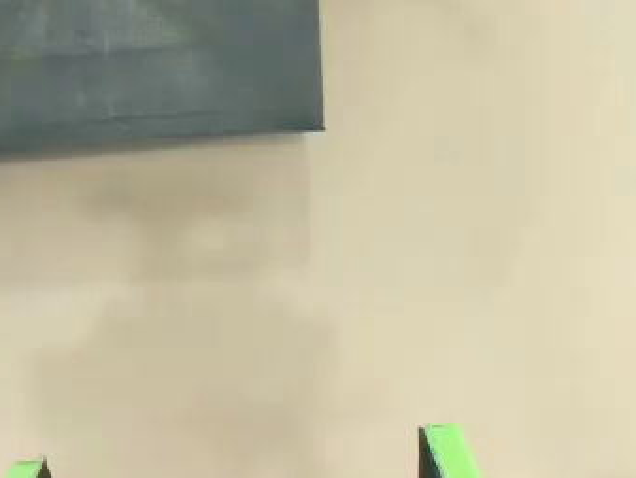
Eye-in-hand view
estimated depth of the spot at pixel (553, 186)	16.0 inches
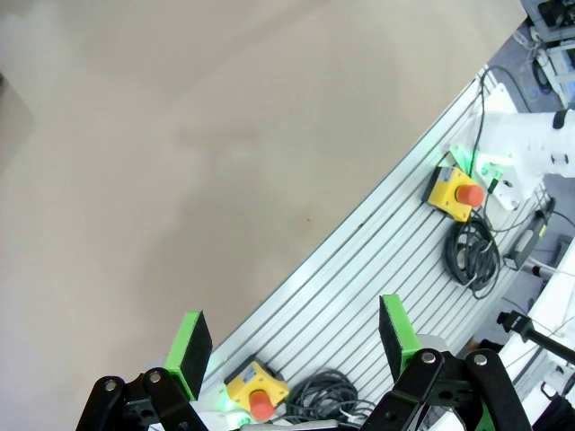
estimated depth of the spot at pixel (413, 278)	23.2 inches
